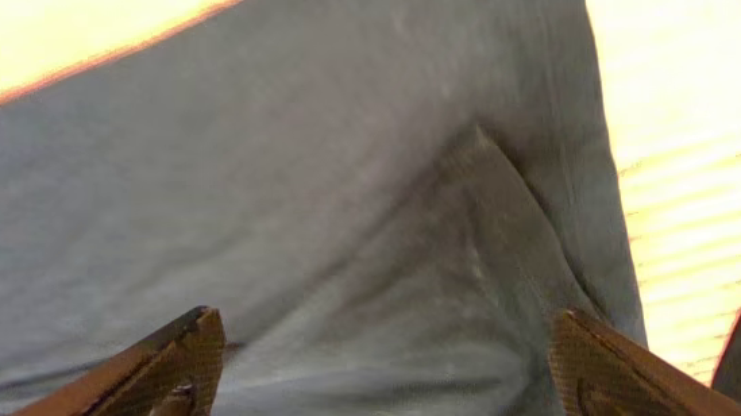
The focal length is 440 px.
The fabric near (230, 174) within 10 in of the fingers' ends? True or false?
True
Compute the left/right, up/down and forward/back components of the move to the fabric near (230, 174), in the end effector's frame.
3.2 in to the left, 1.0 in down, 5.3 in forward
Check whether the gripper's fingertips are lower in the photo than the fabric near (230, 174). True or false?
True
